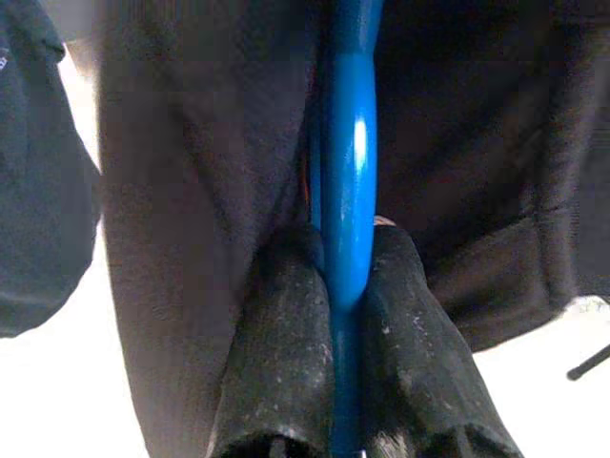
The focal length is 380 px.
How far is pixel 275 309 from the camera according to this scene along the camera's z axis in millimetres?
62

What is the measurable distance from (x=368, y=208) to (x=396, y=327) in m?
0.021

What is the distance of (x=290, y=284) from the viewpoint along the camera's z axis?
6.7 centimetres

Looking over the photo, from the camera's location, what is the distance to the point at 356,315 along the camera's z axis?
2.68 inches

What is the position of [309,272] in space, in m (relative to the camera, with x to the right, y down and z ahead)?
(0.001, 0.008, 0.070)

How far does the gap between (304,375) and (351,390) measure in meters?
0.020

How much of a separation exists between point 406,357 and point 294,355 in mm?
16

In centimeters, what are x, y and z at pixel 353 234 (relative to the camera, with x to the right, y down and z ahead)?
(0.9, 0.1, 6.7)

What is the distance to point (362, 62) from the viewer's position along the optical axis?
0.071 metres

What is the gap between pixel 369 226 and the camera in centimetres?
6.9

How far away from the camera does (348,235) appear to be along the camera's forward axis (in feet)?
0.222

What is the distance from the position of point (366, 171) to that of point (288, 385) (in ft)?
0.125

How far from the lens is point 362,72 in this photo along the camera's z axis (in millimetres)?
71

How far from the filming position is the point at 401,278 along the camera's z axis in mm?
69

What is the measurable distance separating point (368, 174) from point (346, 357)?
0.109 feet

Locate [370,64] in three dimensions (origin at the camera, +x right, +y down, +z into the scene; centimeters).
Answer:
(1.3, -3.2, 7.3)

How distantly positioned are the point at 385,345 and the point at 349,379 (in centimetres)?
1.4

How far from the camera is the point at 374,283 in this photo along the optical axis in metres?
0.068
